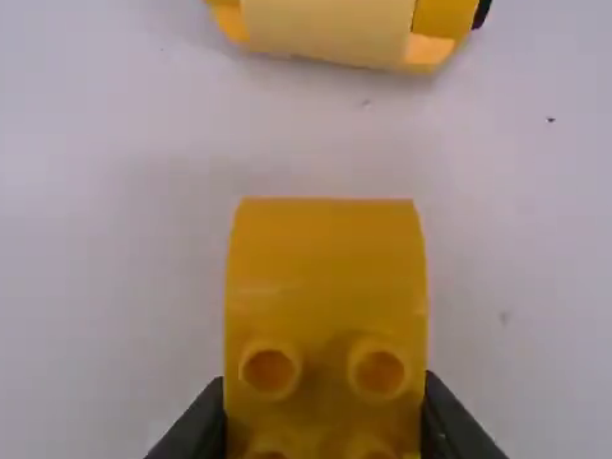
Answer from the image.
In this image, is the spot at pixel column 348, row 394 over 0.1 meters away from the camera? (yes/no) No
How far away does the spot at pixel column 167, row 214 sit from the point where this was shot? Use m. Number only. 0.131
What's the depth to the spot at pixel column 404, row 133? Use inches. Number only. 4.8
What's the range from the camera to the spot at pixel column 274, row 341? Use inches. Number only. 3.0
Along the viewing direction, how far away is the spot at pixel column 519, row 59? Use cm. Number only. 11.7
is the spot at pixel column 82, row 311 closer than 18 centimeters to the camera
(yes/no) Yes
